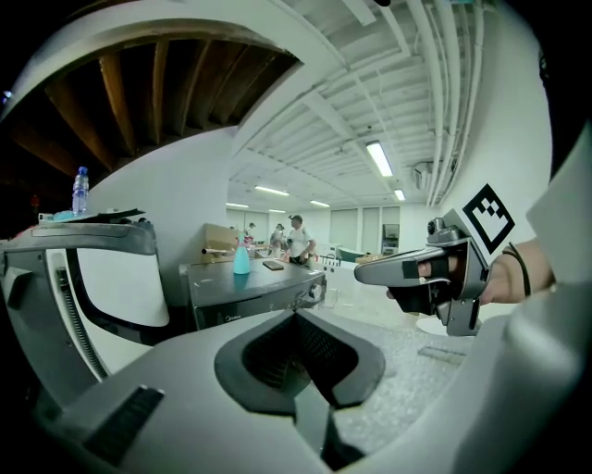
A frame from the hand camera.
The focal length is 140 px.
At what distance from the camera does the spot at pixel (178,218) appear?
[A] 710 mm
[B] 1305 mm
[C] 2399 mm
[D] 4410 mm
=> B
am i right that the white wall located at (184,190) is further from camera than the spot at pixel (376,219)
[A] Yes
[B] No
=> B
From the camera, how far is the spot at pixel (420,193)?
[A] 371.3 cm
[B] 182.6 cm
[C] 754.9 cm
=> A
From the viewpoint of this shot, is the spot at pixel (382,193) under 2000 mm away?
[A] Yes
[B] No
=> B
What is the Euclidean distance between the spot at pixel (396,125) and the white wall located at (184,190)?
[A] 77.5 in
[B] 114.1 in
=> B
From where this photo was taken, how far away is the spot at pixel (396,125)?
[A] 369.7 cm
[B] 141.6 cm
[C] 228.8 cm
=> B
